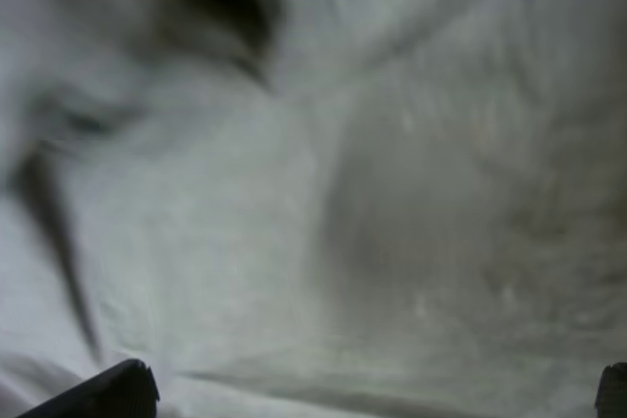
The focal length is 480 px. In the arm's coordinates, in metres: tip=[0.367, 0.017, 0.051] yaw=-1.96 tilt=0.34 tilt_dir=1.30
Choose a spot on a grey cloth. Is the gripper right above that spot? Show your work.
Grey cloth: at (502, 203)
Where the gripper would land: (441, 246)
Error right in the picture ≈ 0.016 m
Error up in the picture ≈ 0.017 m
Picture right, in the arm's axes = (cos(yaw), sin(yaw)) = (cos(-1.96), sin(-1.96)) = (-0.379, -0.925)
Picture up, in the arm's axes = (-sin(yaw), cos(yaw)) = (0.925, -0.379)
Move = error right × picture right + error up × picture up = 0.016 × (-0.379, -0.925) + 0.017 × (0.925, -0.379) = (0.010, -0.021) m
New position = tip + move = (0.367, 0.017) + (0.010, -0.021) = (0.377, -0.004) m
Distance to move = √(0.010² + (-0.021)²) = 0.023 m
Lined up (within 0.02 m)? 0.023 ≥ 0.02, so no
